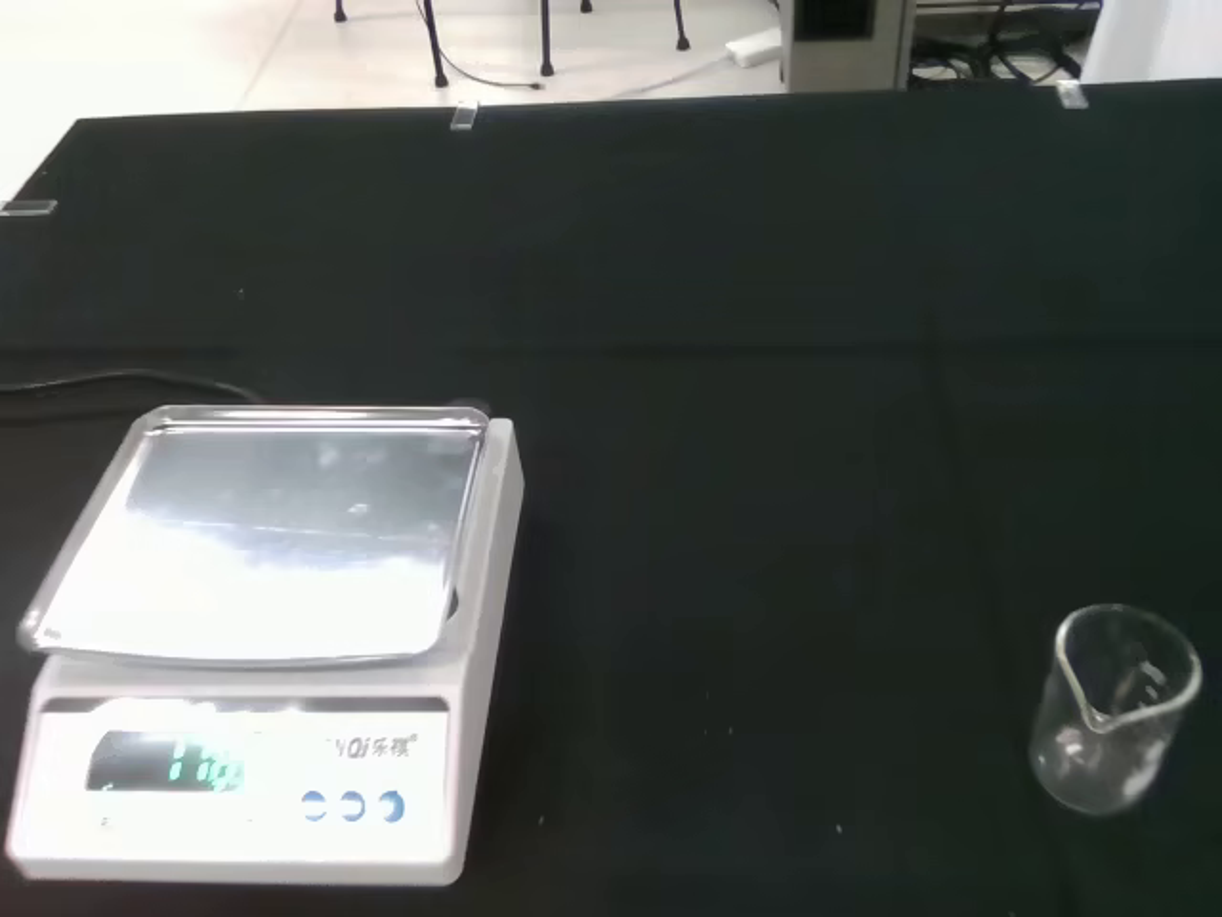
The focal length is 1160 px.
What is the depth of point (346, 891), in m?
0.483
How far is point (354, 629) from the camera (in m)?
0.493
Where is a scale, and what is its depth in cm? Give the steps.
Location: (264, 616)
Endpoints: (22, 638), (495, 648)
Apparent size = sqrt((495 - 22)**2 + (648 - 638)**2) = 473 px
Actual size ~ 19.8 cm
Depth = focal length * actual size / apparent size = 1160 * 19.8 / 473 = 48.6 cm
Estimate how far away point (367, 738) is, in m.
0.481
